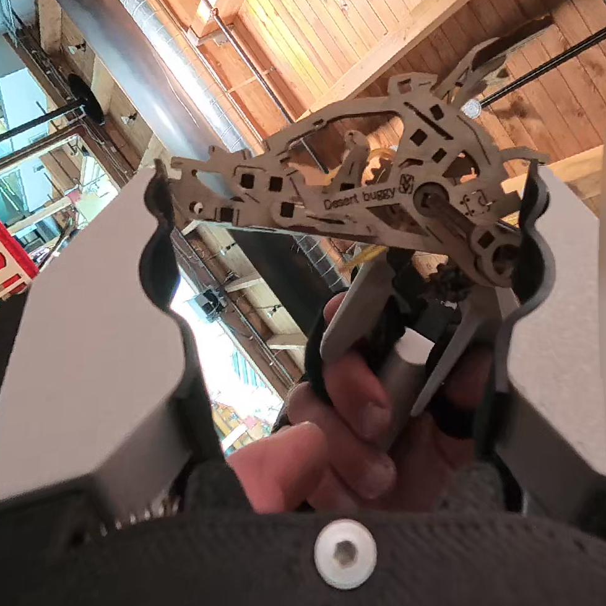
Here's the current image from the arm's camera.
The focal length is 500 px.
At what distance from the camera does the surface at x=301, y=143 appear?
Looking through the camera, the surface at x=301, y=143 is about 4391 millimeters away.
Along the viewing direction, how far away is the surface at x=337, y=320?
The surface at x=337, y=320 is at a depth of 203 millimeters.
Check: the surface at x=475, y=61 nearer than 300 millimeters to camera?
yes
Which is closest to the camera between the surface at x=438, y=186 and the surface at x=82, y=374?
Of the surface at x=438, y=186 and the surface at x=82, y=374, nearest the camera position is the surface at x=82, y=374.
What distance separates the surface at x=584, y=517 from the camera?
Judging by eye, the surface at x=584, y=517 is 65 millimeters from the camera.
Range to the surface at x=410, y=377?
The camera is separated from the surface at x=410, y=377 by 234 millimeters.
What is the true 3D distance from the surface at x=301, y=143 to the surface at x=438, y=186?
The surface at x=301, y=143 and the surface at x=438, y=186 sit about 4496 millimeters from each other.
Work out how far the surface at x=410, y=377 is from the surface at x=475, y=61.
The estimated distance from the surface at x=475, y=61 to the surface at x=410, y=377 is 144 millimeters.
